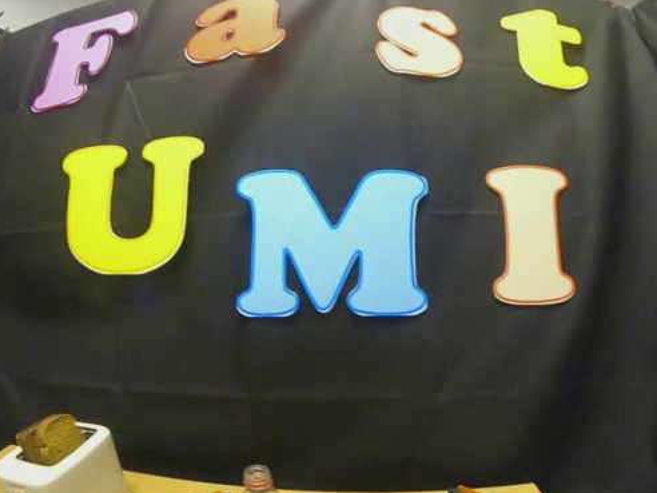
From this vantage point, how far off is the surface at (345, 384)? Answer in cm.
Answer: 75.3 cm
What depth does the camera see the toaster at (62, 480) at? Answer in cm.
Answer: 41.6 cm
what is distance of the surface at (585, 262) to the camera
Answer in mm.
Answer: 757 mm
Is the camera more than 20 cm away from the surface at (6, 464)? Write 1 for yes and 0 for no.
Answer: 1
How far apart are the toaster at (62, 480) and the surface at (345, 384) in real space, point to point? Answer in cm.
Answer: 52.7 cm
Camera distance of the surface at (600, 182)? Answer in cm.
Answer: 77.6 cm
